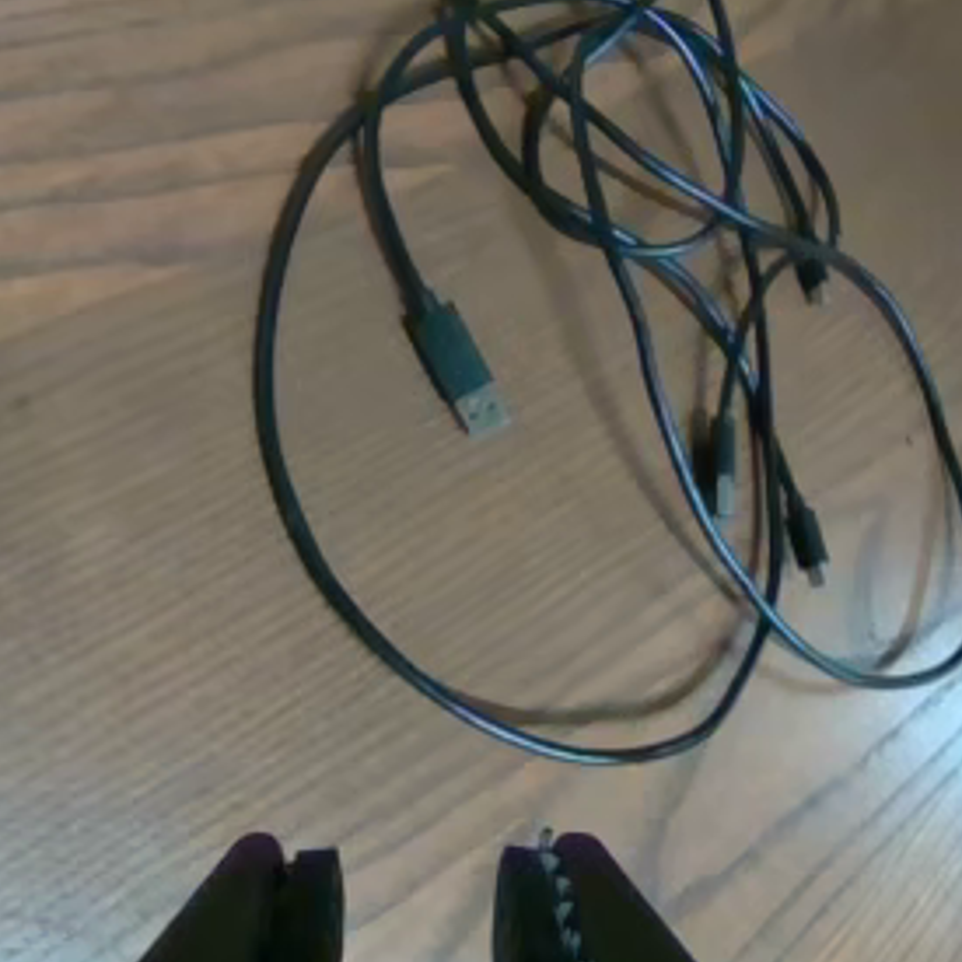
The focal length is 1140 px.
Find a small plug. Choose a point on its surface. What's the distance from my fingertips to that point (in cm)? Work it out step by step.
Where the fingertips would meet: at (410, 900), depth ≈ 9.5 cm
Small plug: at (449, 351), depth ≈ 33.9 cm
Forward = object depth − fingertip depth = 33.9 − 9.5 = 24.4 cm
Right of the fingertips ≈ 0.9 cm
Down from the fingertips ≈ -7.7 cm
Total distance = √(forward² + right² + down²) = √(24.4² + 0.9² + (-7.7)²) = 25.6 cm
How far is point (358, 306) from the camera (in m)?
0.334
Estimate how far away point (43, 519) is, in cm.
27.3
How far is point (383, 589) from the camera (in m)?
0.317
